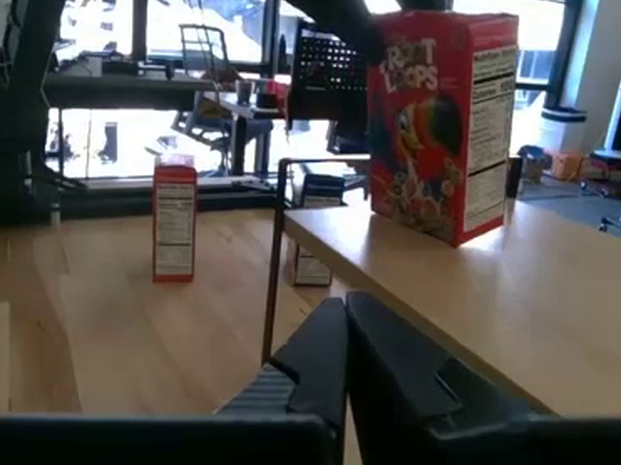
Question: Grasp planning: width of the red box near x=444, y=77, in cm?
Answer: About 7.9 centimeters across.

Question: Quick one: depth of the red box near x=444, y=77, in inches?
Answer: Close to 11.2 inches.

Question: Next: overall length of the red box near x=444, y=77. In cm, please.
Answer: That's around 12.1 centimeters.

